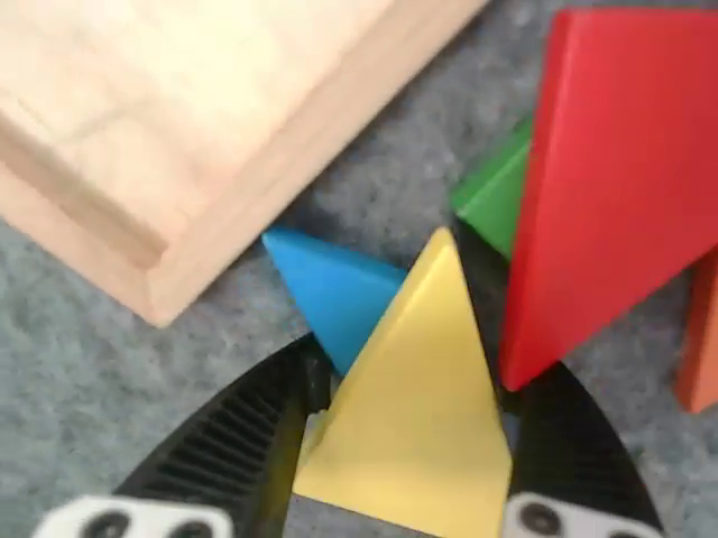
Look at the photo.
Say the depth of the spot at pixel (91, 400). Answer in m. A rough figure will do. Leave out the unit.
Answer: 0.12
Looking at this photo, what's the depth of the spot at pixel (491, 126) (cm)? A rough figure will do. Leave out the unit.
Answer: 9
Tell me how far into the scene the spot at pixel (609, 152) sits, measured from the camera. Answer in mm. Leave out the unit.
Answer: 76
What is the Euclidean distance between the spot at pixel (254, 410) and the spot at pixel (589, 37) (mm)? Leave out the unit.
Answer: 81
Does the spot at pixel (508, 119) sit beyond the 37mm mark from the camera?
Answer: Yes
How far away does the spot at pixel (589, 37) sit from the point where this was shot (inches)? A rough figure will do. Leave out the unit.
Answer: 3
